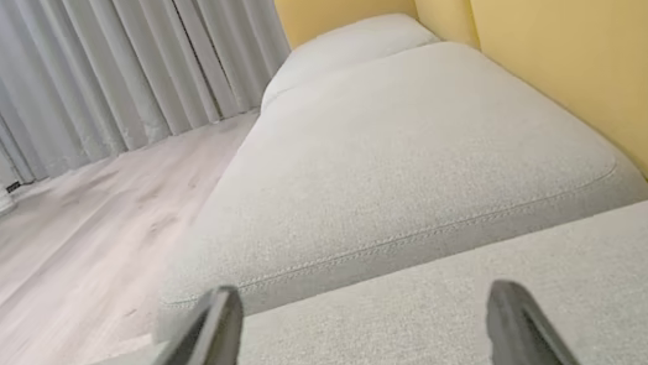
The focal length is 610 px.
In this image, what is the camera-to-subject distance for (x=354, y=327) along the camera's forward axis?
392 millimetres

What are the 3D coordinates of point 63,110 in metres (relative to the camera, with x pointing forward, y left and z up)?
(3.739, 1.524, 0.412)

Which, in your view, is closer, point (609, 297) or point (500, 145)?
point (609, 297)

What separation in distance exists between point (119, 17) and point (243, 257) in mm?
3263

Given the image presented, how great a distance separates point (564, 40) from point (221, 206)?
51.3 cm

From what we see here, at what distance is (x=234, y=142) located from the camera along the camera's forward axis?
3.02 metres

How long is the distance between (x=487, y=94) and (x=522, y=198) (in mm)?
346

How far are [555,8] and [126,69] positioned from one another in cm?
319.2

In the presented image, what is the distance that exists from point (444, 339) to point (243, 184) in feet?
1.82

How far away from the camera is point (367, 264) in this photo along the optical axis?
0.60 meters

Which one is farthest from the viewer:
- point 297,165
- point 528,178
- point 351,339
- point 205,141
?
point 205,141

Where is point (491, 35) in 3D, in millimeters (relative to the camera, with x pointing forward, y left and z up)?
(1359, -367, 319)

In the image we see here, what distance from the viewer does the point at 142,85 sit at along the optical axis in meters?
3.69

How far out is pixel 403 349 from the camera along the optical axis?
1.132 feet

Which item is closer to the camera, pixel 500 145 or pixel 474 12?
pixel 500 145

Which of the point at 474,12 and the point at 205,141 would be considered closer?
the point at 474,12

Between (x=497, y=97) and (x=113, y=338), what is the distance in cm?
101.7

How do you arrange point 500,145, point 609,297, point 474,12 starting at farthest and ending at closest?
point 474,12 > point 500,145 > point 609,297

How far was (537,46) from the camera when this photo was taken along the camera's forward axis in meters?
0.98

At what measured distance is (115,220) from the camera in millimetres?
2390

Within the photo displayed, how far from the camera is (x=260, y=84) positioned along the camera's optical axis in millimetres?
3673

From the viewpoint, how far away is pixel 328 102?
116.7cm

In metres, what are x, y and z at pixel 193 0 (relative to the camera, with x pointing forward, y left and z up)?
(3.550, 0.713, 0.993)
